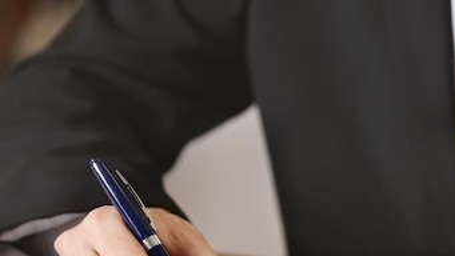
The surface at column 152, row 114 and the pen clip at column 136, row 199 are 0.39 m apart.
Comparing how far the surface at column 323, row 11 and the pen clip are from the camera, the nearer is the pen clip.
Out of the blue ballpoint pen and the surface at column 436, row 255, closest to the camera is the blue ballpoint pen.
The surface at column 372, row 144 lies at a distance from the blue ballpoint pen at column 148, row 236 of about 0.44 m.
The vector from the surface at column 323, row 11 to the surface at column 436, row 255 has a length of 0.22 m.
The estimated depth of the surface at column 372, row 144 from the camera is 1.42 m.
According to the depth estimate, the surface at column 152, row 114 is 1.40 m from the camera.
